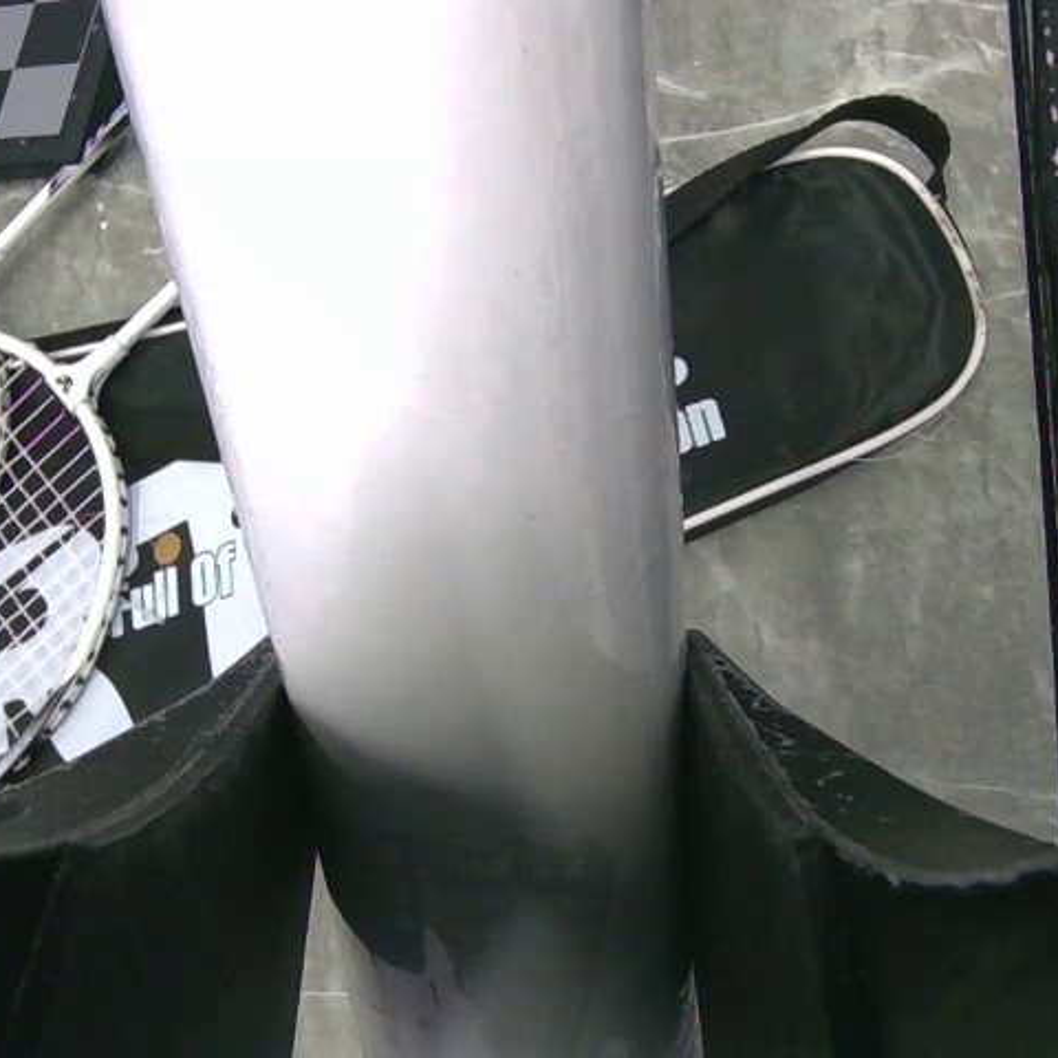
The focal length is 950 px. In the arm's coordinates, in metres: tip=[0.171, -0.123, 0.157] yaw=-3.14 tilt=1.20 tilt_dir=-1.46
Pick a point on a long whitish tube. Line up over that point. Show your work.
Long whitish tube: at (400, 153)
Where the gripper would land: (511, 646)
Error right in the image ≈ 0.016 m (measured parallel to the ground, though from here the point appears left of the landing spot)
Error up in the image ≈ 0.028 m
Image right, in the arm's axes = (cos(yaw), sin(yaw)) = (cos(-3.14), sin(-3.14)) = (-1.000, -0.002)
Image up, in the arm's axes = (-sin(yaw), cos(yaw)) = (0.002, -1.000)
Move = error right × image right + error up × image up = 0.016 × (-1.000, -0.002) + 0.028 × (0.002, -1.000) = (-0.016, -0.028) m
Goal = tip + move = (0.171, -0.123) + (-0.016, -0.028) = (0.155, -0.151) m
Distance to move = √((-0.016)² + (-0.028)²) = 0.032 m
Lined up already (within 0.02 m)? 0.032 ≥ 0.02, so no
